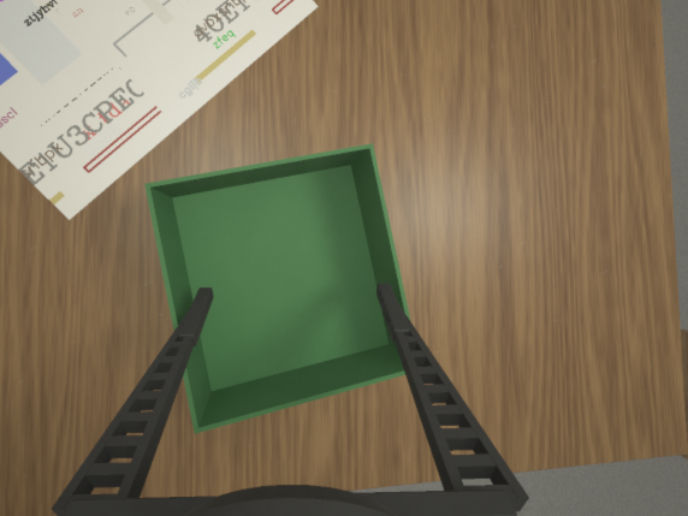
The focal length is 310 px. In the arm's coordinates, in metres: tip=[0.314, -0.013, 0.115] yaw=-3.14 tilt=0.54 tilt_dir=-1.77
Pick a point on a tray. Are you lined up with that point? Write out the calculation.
Tray: at (279, 280)
Going straight down, the gripper lands at: (291, 284)
Gap right in the image ≈ -0.007 m
Gap up in the image ≈ 0.003 m
Image right, in the arm's axes = (cos(yaw), sin(yaw)) = (cos(-3.14), sin(-3.14)) = (-1.000, -0.002)
Image up, in the arm's axes = (-sin(yaw), cos(yaw)) = (0.002, -1.000)
Move = gap right × image right + gap up × image up = -0.007 × (-1.000, -0.002) + 0.003 × (0.002, -1.000) = (0.007, -0.003) m
New position = tip + move = (0.314, -0.013) + (0.007, -0.003) = (0.321, -0.016) m
Distance to move = √(0.007² + (-0.003)²) = 0.008 m
Lined up (within 0.02 m)? 0.008 < 0.02, so yes
